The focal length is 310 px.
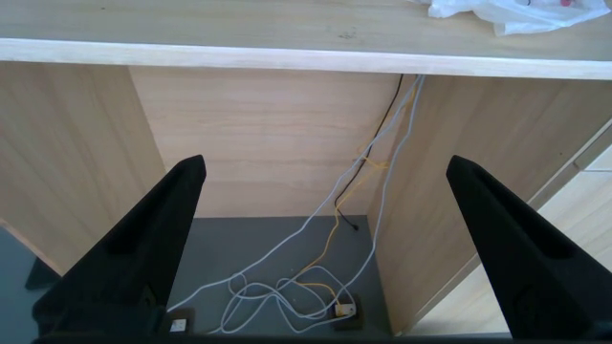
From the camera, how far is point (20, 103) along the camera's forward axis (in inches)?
18.85

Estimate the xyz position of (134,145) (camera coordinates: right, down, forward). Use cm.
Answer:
(-46.0, -8.6, 84.2)

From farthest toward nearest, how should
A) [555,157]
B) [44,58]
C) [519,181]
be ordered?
[519,181] > [555,157] > [44,58]

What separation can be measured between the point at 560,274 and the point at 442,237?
74.9 cm

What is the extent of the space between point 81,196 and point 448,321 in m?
0.944

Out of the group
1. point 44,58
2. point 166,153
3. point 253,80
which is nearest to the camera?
point 44,58

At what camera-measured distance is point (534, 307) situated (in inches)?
3.23

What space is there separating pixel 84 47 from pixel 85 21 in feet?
0.172

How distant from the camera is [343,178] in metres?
1.160

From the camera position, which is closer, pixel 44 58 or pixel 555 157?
pixel 44 58

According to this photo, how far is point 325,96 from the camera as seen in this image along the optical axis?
2.959 feet

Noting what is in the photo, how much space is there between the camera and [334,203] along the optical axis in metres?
1.264

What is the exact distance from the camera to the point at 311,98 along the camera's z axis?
2.968ft

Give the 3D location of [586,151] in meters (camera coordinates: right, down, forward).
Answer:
(0.361, -0.035, 0.421)

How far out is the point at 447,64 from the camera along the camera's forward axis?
267 millimetres

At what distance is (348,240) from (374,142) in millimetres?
430

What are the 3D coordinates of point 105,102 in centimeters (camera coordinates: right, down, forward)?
(-45.0, -16.7, 70.5)

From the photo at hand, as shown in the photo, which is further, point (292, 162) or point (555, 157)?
point (292, 162)

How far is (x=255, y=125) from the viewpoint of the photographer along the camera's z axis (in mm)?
961

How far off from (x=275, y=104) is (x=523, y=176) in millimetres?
623

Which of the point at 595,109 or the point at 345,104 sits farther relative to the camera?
the point at 345,104

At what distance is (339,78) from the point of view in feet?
2.830

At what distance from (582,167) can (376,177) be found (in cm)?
74.7
